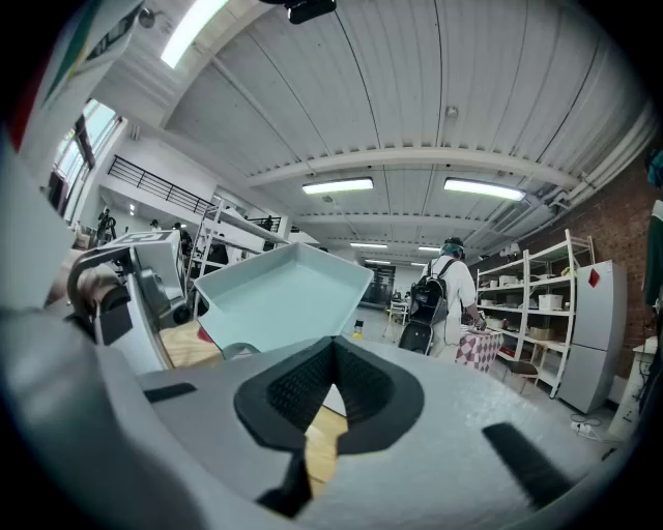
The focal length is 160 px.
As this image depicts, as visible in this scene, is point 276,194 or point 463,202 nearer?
point 463,202

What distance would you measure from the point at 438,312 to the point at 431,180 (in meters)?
2.298

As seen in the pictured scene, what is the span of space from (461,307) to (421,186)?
229.2 cm

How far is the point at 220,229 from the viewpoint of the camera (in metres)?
6.303

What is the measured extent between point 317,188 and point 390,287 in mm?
4766

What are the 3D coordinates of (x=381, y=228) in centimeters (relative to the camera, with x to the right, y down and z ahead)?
(143.1, -96.4, 457.5)

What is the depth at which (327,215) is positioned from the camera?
14.670 ft

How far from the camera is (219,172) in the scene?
9.383 ft

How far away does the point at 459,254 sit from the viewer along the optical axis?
1267 mm

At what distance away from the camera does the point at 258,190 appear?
11.316 ft

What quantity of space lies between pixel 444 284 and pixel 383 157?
1.762 m

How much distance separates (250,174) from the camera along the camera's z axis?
2962 millimetres

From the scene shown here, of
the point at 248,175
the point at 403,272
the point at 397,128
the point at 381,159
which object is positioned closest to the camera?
the point at 397,128

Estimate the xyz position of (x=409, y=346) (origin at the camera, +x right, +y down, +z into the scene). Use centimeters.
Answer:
(64.4, 74.2, 116.3)

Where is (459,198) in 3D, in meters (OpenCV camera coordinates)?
(2.427, -1.202, 2.440)

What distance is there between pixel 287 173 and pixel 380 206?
219.3 centimetres

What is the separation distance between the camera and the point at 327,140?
193.0cm

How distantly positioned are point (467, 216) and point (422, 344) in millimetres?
3465

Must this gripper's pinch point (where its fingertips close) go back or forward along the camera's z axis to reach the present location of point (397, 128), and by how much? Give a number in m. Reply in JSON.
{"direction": "forward", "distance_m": 1.418}

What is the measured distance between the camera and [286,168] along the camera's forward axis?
2.552m

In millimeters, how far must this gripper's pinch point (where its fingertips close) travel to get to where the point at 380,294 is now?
6321

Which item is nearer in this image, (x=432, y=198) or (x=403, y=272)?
(x=432, y=198)

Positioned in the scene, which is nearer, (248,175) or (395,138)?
(395,138)

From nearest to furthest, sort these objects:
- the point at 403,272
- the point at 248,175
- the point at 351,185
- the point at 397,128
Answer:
1. the point at 397,128
2. the point at 351,185
3. the point at 248,175
4. the point at 403,272

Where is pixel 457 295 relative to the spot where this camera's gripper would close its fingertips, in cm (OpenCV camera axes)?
(103.5, 24.6, 98.7)

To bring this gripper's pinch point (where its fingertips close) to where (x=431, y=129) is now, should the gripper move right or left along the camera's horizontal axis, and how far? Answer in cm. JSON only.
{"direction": "right", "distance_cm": 118.2}

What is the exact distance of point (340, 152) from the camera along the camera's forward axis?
213.9cm
